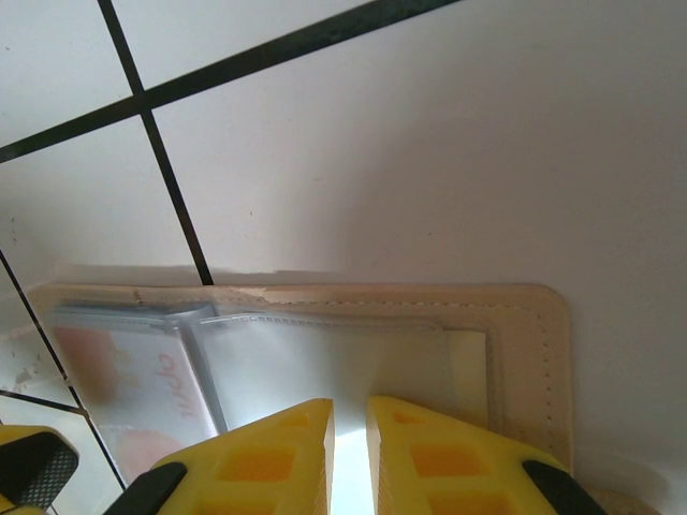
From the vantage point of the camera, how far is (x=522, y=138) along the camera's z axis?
60 mm

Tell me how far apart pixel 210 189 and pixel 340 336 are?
0.042 metres

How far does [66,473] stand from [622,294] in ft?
0.515

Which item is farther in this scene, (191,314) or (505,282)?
(191,314)

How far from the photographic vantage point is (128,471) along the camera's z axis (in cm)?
15.7

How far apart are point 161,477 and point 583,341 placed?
0.068 metres

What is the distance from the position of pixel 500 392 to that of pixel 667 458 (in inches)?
1.07

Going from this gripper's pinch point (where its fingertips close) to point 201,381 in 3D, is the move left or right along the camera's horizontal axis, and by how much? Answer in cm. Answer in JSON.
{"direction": "left", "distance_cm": 3.8}

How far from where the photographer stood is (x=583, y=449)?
0.076 metres

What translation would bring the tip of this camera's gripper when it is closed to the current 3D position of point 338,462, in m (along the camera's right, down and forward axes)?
(-0.003, 0.017, 0.014)

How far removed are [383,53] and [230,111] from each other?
33 mm

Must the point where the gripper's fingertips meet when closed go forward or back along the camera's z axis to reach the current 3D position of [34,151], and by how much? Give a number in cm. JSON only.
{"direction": "forward", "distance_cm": 2.3}

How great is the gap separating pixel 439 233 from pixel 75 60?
0.090 meters

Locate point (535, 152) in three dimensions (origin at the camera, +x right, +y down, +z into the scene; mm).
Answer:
(27, -16, 60)

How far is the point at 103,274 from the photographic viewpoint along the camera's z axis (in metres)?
0.124

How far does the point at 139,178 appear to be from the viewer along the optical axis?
3.96 inches

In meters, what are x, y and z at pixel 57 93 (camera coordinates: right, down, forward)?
(-0.069, -0.041, 0.102)

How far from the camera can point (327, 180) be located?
78mm

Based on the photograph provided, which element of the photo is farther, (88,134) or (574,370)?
(88,134)

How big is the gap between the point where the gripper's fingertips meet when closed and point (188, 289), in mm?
52

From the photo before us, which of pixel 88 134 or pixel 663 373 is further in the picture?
pixel 88 134

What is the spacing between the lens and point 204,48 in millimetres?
78

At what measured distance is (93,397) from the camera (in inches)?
5.56

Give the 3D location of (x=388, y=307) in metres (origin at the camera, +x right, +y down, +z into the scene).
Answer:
(0.009, 0.009, 0.082)

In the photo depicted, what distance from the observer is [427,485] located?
5.8 centimetres
